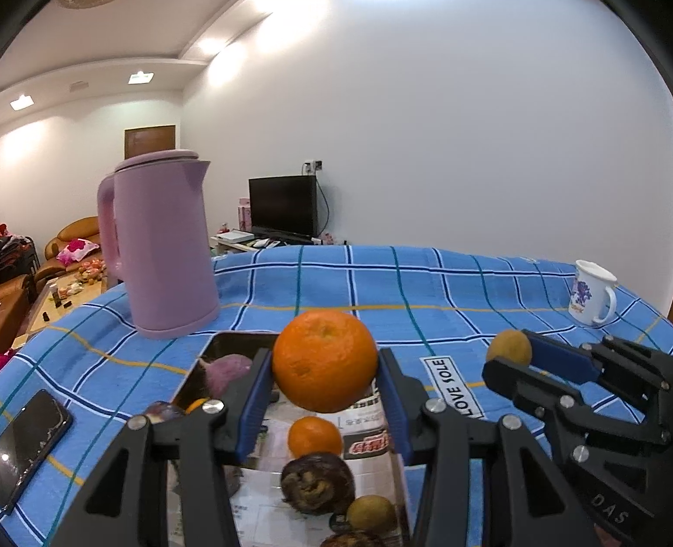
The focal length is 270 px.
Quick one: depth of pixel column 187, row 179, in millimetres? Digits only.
264

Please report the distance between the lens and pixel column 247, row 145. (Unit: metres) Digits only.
2.285

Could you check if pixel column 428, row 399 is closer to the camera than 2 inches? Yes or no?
no

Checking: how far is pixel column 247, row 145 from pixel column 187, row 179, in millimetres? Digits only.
2426

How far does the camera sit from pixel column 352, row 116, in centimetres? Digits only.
154.7

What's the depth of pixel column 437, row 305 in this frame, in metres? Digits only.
0.377

